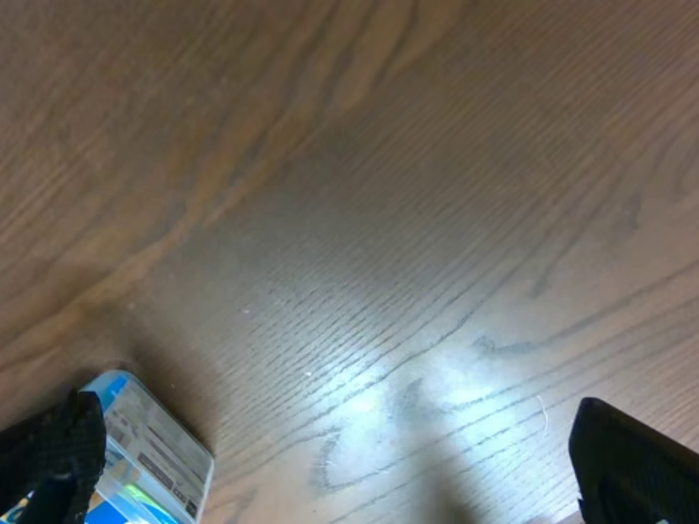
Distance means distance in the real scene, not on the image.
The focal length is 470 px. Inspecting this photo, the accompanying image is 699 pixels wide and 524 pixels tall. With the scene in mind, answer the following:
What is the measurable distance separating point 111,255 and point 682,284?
392mm

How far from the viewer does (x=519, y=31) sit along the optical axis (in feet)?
0.918

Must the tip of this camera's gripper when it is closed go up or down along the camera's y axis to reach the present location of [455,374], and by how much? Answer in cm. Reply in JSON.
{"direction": "down", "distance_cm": 4.8}

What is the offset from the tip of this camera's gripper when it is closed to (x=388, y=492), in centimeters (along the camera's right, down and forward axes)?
(3.4, 15.1, 28.4)

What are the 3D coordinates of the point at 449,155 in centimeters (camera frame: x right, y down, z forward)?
(6.3, -6.8, 30.0)

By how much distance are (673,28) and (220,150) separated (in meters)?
0.282

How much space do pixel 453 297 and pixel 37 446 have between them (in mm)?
284

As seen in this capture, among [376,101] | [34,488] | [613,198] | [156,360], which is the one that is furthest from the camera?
[156,360]

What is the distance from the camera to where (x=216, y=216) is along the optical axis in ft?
1.011

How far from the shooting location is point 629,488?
0.079 metres

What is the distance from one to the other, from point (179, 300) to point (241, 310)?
43 millimetres

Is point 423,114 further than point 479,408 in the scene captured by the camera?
No

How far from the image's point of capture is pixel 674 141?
0.302 metres

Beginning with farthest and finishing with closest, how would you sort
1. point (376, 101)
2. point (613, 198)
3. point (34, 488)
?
point (613, 198) > point (376, 101) > point (34, 488)

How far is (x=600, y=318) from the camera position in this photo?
0.337 meters

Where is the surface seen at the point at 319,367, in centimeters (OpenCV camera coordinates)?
(-2.2, 7.7, 34.4)

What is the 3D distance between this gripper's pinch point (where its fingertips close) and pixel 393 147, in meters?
0.231

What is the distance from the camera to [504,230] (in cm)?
31.6

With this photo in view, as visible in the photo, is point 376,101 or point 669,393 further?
point 669,393

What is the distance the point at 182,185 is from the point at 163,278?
0.067m

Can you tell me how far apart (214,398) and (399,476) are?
6.22 inches

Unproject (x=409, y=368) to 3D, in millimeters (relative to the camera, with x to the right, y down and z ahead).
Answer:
(44, 78, 346)

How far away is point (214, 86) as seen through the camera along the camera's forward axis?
0.285 metres

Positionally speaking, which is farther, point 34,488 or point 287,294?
point 287,294

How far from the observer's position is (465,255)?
321 mm

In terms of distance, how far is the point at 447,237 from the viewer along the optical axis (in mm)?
317

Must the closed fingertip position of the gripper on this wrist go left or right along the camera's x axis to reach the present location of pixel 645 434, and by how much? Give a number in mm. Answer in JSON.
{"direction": "right", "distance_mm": 51}
